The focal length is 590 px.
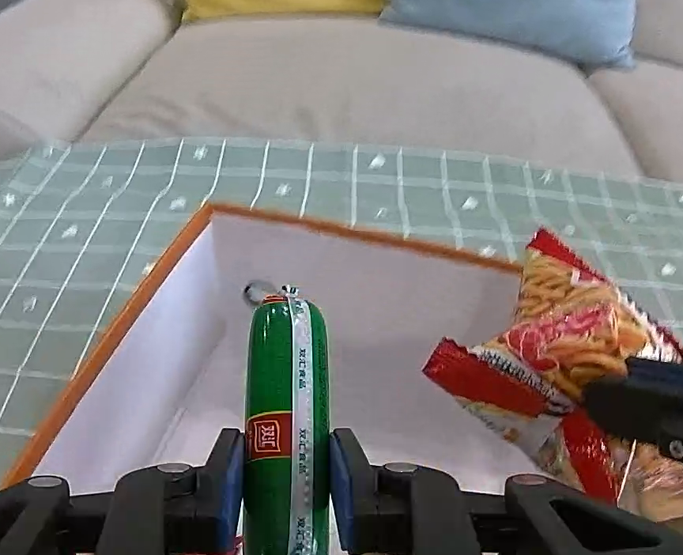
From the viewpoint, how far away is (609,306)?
17.4 cm

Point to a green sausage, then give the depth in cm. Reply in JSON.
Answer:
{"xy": [287, 432], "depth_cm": 13.9}

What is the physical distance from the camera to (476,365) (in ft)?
0.563

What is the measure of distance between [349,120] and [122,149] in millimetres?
263

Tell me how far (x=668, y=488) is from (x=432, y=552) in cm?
33.0

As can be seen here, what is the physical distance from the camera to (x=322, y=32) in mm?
898

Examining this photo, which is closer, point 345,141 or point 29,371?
point 29,371

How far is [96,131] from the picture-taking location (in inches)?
26.61

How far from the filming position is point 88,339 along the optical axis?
1.338ft

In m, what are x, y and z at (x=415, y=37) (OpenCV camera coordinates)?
(0.123, -0.384, 0.889)

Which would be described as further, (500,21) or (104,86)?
(500,21)

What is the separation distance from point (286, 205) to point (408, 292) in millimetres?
238

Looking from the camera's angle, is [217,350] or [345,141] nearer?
[217,350]

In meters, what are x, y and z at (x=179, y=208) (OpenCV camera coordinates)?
(-0.152, -0.066, 0.542)

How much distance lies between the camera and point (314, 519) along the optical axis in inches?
5.15

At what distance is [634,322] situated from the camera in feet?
0.571

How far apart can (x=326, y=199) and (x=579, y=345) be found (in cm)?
41.8

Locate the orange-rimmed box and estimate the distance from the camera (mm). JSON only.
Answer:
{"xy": [133, 321], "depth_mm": 281}

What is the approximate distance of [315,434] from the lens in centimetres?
14.1
